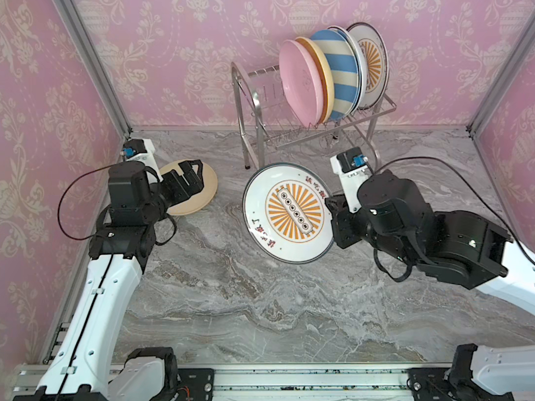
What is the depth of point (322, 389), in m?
0.768
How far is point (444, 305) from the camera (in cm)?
86.6
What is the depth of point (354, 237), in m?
0.568
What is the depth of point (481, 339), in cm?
81.8
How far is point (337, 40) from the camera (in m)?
0.775
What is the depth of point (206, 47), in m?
1.039
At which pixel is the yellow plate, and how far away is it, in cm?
(327, 79), 73.3 cm
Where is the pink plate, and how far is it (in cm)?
(296, 76), 87.5 cm
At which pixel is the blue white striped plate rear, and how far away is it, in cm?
(342, 61), 79.3 cm
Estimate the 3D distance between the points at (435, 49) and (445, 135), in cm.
31.7
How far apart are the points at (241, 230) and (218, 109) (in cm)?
43.5
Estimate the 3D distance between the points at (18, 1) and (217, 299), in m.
0.801
